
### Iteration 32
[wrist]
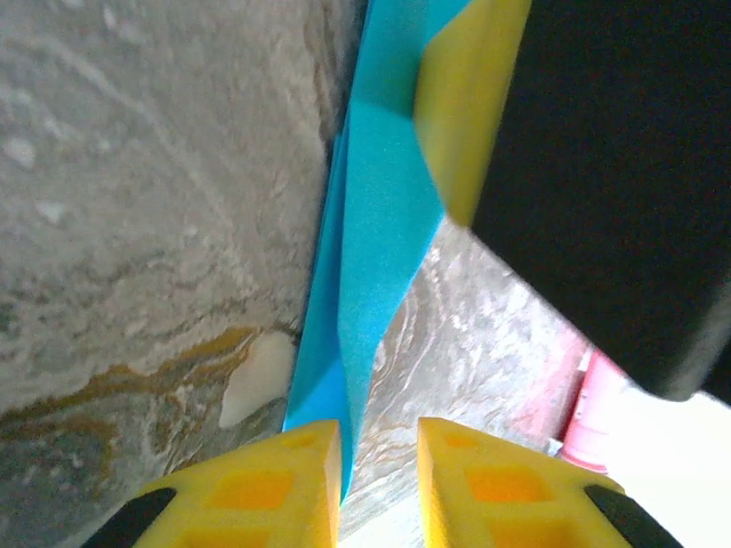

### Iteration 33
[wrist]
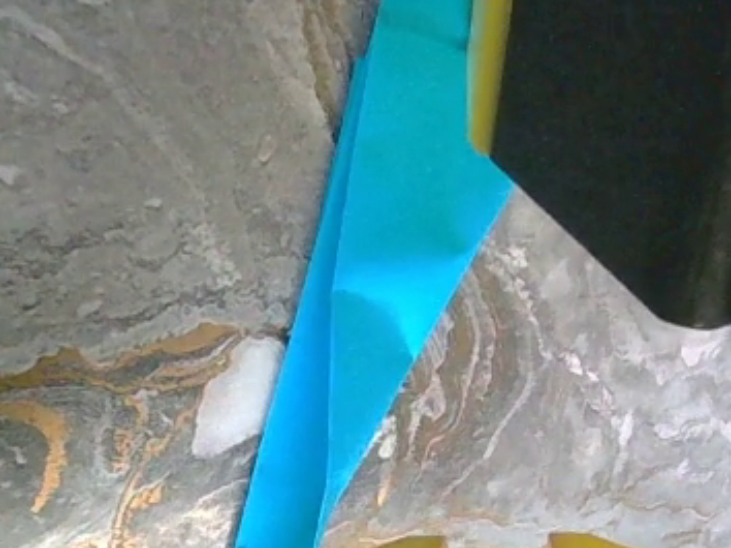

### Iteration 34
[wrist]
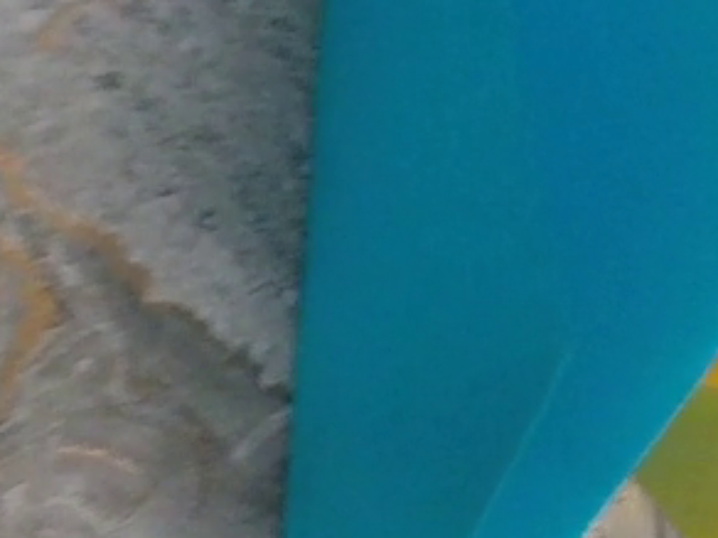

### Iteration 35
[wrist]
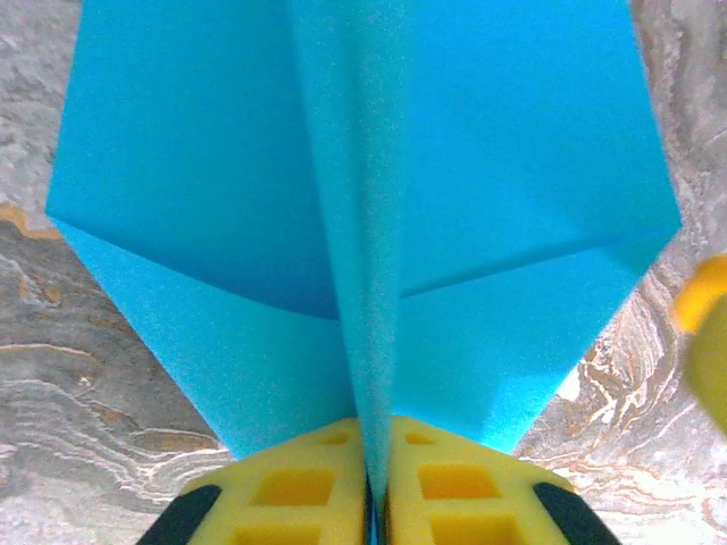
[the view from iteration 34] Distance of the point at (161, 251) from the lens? Relative to the camera, the point at (161, 251) sits at a depth of 12.2 centimeters.
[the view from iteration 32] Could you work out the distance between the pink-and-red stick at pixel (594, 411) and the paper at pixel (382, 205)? A string stretched from the pink-and-red stick at pixel (594, 411) to the paper at pixel (382, 205) would measure 34.5 centimeters.
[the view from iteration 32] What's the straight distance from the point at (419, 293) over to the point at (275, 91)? The 3D distance between the point at (419, 293) and the point at (275, 91) comes to 6.9 centimeters.
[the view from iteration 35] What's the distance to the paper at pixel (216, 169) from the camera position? The z-distance from the camera to the paper at pixel (216, 169) is 6.6 centimeters.
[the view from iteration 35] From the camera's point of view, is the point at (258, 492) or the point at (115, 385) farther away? Out of the point at (115, 385) and the point at (258, 492), the one further from the camera is the point at (115, 385).
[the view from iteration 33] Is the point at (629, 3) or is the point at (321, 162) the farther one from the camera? Given the point at (629, 3) and the point at (321, 162), the farther one from the lens is the point at (321, 162).
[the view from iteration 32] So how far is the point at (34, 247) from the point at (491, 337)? As the crow flies, the point at (34, 247) to the point at (491, 337) is 15.7 centimeters.
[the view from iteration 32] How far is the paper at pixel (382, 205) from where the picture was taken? The camera sees the paper at pixel (382, 205) at a depth of 9.5 centimeters.
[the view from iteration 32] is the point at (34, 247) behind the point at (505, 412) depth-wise no
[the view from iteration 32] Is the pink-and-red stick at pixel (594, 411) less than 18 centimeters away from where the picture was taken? no
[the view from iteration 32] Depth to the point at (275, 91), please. The point at (275, 91) has a depth from the camera of 6.9 centimeters.
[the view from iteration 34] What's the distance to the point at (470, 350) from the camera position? The camera sees the point at (470, 350) at a depth of 11.2 centimeters.
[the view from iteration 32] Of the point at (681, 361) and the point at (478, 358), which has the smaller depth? Of the point at (681, 361) and the point at (478, 358), the lower depth value goes to the point at (681, 361).
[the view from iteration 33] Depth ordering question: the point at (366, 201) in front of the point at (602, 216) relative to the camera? no
